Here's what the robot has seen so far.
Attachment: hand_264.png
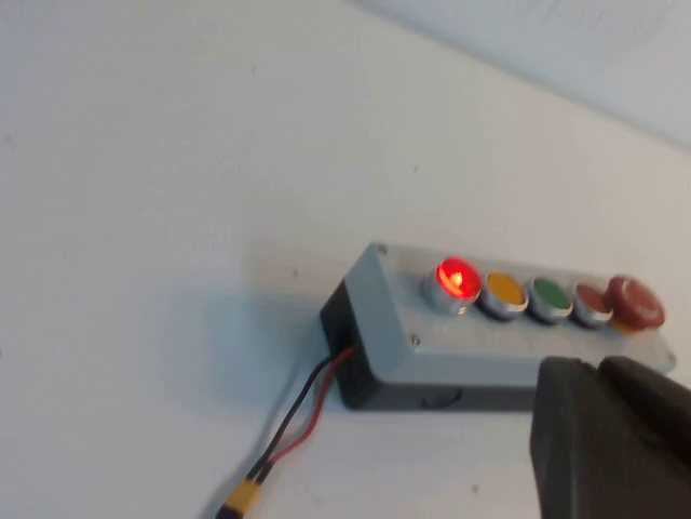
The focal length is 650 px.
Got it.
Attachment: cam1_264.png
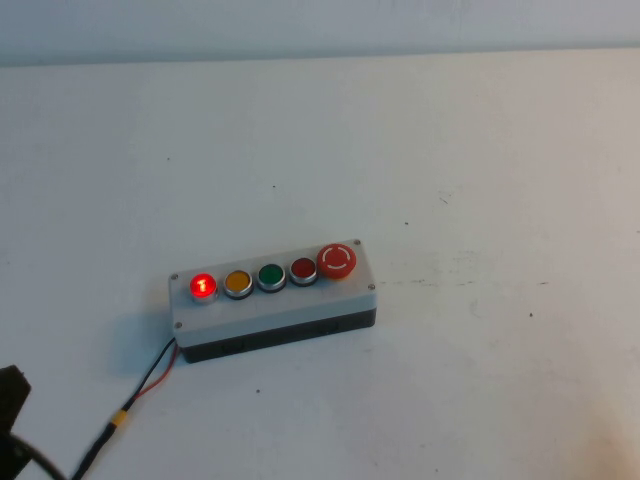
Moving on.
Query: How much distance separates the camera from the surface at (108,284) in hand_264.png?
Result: 34.1 centimeters
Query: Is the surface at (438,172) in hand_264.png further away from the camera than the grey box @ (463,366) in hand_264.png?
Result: yes
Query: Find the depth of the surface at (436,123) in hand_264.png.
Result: 62.6 centimeters
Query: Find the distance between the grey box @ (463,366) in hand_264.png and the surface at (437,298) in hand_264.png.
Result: 3.6 centimeters
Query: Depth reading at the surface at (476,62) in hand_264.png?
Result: 76.8 centimeters
